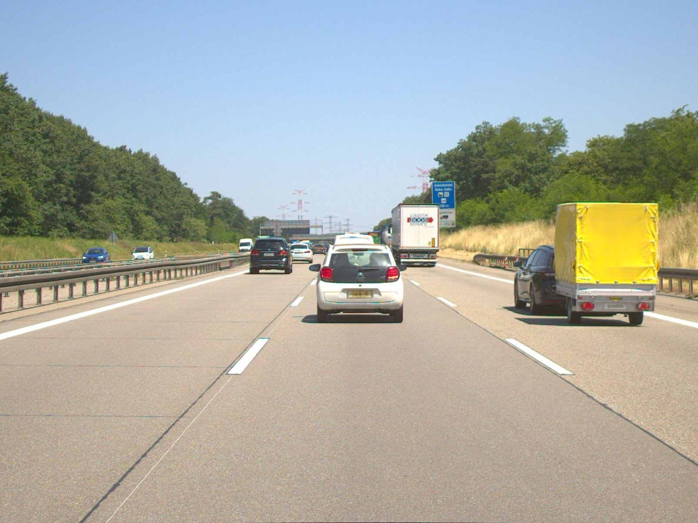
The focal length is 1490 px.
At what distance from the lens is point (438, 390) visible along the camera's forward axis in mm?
15491

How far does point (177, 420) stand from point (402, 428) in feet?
6.41

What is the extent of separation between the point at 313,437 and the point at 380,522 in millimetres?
3471

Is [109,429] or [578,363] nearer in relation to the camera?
[109,429]

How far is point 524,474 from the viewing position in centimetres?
985

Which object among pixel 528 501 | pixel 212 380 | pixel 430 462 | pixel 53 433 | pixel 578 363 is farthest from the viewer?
pixel 578 363

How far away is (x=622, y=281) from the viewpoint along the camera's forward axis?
25607 mm

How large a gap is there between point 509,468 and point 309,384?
6.07 metres

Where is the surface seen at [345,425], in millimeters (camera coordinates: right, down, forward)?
(-26, 1361, 12510)

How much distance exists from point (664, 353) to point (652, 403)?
6.74 m

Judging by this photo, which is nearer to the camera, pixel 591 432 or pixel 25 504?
pixel 25 504

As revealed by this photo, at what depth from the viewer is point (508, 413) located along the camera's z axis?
44.1ft

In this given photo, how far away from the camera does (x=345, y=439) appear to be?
11.6m

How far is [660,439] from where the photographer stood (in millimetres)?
11566

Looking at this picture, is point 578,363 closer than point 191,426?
No

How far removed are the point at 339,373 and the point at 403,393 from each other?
7.60 feet

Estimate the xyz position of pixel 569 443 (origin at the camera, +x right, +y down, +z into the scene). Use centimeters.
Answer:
(169, 138, 1142)

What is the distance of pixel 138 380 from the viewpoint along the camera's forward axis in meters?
16.4

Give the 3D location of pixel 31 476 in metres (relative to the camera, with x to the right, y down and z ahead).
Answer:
(-2.07, 1.39, 9.76)

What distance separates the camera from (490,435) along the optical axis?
11.8 meters

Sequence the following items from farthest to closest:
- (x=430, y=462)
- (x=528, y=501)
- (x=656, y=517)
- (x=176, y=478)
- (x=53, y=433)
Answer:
(x=53, y=433)
(x=430, y=462)
(x=176, y=478)
(x=528, y=501)
(x=656, y=517)

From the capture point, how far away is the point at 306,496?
29.7 ft

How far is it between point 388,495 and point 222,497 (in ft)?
3.29
